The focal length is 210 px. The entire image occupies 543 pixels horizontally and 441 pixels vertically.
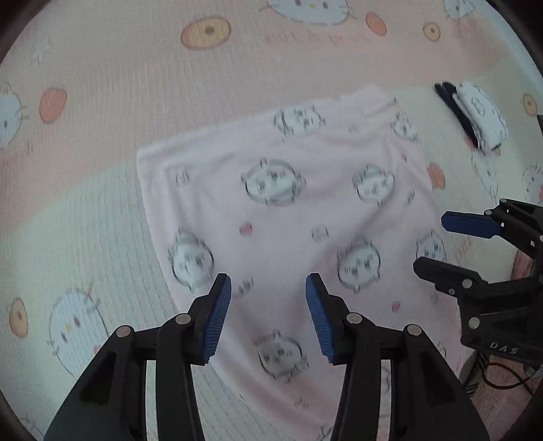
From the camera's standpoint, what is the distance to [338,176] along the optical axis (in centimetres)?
18.3

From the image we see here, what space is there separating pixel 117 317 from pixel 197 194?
0.144 meters

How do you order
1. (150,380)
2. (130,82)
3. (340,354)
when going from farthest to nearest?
1. (130,82)
2. (150,380)
3. (340,354)

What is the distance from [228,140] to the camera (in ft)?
0.626

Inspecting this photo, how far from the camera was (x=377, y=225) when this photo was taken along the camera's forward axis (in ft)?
0.574

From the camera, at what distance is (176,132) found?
0.194 metres

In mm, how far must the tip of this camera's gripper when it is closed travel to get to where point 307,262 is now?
45

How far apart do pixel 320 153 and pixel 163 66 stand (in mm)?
236

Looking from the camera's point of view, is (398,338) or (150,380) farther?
(150,380)

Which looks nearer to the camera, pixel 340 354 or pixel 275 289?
pixel 340 354

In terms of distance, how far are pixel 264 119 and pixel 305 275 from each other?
0.528 feet

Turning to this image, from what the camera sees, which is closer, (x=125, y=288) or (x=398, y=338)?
(x=398, y=338)

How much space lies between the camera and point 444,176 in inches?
7.89

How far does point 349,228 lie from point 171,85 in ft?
0.858

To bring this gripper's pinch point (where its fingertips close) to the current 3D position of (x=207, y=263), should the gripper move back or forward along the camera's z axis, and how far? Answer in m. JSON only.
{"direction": "forward", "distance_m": 0.030}

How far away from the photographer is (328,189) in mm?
180

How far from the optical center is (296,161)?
185 millimetres

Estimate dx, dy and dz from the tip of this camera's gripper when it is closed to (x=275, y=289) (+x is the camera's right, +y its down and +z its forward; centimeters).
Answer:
(0.5, 1.5, 2.7)

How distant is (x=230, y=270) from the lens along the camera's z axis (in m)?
0.160

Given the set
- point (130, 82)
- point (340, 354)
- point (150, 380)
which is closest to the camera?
point (340, 354)

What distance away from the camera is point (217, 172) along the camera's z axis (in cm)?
18.0

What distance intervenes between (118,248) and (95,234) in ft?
0.130

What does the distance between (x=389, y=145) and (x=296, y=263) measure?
0.570 ft

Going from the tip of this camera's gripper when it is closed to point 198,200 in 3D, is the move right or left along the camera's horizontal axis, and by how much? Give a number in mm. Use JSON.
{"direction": "left", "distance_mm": 61}

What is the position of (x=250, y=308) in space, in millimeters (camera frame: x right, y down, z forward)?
(-14, 64, 153)

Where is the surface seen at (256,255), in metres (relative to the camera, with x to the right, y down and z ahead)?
(-0.010, 0.023, 0.164)

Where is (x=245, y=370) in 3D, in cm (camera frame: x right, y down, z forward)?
(-1.9, 11.6, 13.8)
